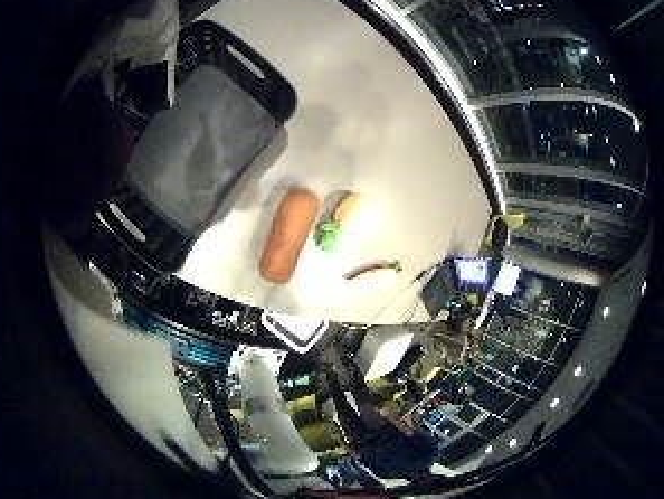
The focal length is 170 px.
depth reading for the spot at pixel (258, 81): 7.4 inches.
depth reading for the spot at pixel (325, 95): 11.7 inches.
depth reading for the spot at pixel (405, 343): 64.1 inches.
